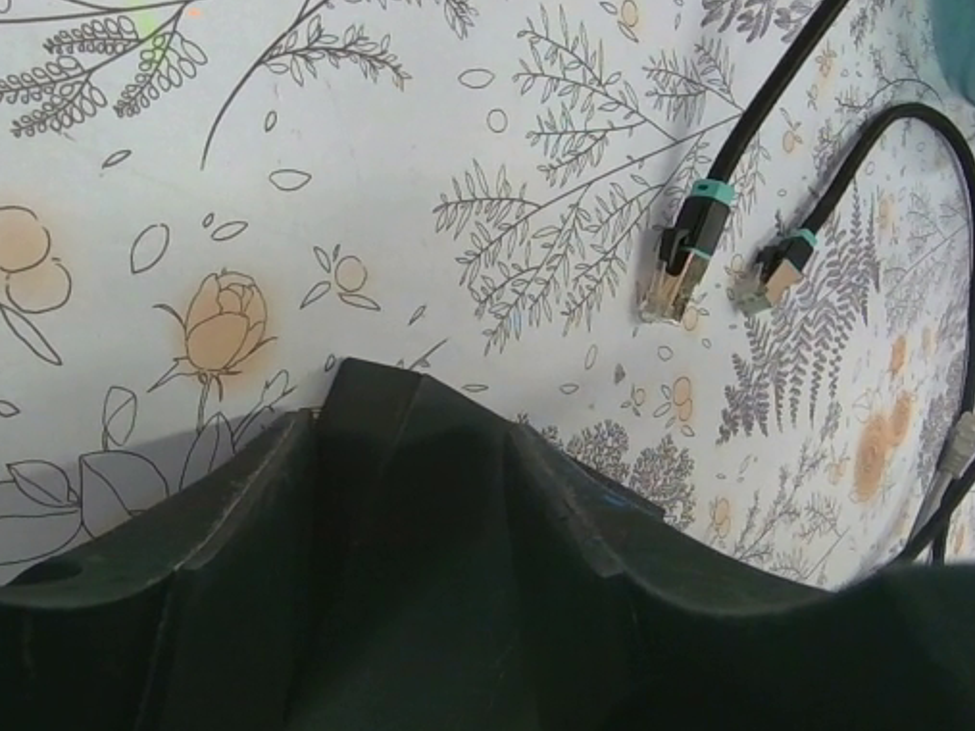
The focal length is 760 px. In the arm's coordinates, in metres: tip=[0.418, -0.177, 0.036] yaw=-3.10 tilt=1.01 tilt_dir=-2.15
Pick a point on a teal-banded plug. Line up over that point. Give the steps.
Teal-banded plug: pixel (689, 243)
Going straight down, the gripper lands at: (408, 436)
Gap right in the picture ~ 0.106 m
Gap up in the picture ~ 0.040 m
Picture right, in the arm's axes = (cos(yaw), sin(yaw)) = (cos(-3.10), sin(-3.10)) = (-0.999, -0.042)
Picture up, in the arm's axes = (-sin(yaw), cos(yaw)) = (0.042, -0.999)
Move = gap right * picture right + gap up * picture up = 0.106 * (-0.999, -0.042) + 0.040 * (0.042, -0.999) = (-0.104, -0.044) m
Target = tip + move = (0.418, -0.177) + (-0.104, -0.044) = (0.314, -0.221) m
Length of the move = sqrt((-0.104)**2 + (-0.044)**2) = 0.113 m
Lined up before the move (within 0.02 m)? 0.113 >= 0.02, so no
